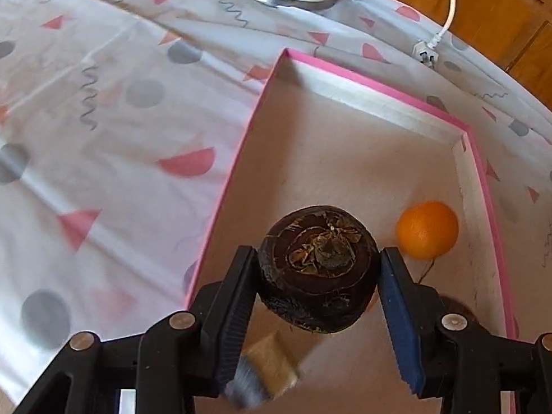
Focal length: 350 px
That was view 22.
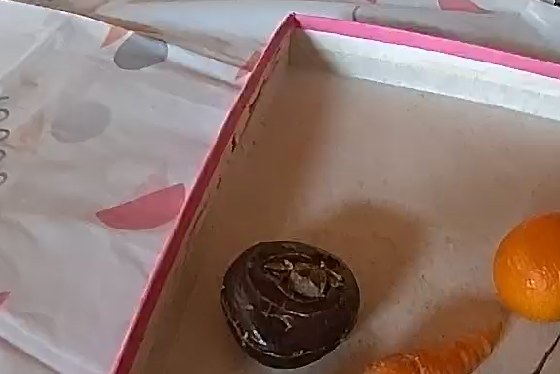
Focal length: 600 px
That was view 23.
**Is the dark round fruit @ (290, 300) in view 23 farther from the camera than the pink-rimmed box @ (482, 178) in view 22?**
No

